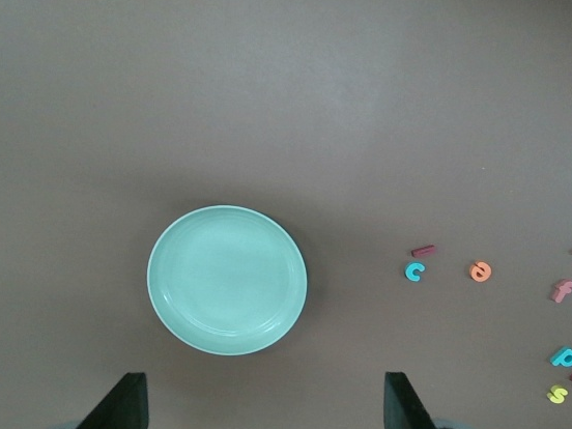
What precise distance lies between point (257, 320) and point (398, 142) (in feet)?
0.940

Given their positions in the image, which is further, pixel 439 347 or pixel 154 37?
pixel 439 347

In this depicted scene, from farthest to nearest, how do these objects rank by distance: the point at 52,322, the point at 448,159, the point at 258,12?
the point at 52,322, the point at 448,159, the point at 258,12

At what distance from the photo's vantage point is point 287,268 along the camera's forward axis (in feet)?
1.663

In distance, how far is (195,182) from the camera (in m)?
0.496

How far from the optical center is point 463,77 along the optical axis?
467 millimetres

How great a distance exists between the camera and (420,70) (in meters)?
0.467

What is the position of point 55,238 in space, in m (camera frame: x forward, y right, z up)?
(0.511, -0.293, -0.031)

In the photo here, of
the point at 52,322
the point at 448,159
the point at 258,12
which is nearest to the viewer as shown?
the point at 258,12

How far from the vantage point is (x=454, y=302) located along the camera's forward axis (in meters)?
0.524

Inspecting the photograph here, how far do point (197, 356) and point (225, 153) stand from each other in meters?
0.278

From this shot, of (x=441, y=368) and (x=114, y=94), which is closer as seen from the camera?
(x=114, y=94)

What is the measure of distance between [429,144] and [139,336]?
450mm

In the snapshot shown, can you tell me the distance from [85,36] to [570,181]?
0.603m

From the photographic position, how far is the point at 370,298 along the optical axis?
1.719ft

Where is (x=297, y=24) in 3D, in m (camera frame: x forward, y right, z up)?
(0.458, 0.014, 0.214)

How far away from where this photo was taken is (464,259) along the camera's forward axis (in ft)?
1.680

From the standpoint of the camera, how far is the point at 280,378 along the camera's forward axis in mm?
549

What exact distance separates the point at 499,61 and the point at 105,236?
0.521m

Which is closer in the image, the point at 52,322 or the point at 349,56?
the point at 349,56

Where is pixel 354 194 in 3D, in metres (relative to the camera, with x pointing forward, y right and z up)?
(0.497, 0.085, 0.025)

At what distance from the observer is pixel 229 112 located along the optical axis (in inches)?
18.84

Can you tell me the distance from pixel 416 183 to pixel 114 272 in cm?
39.9
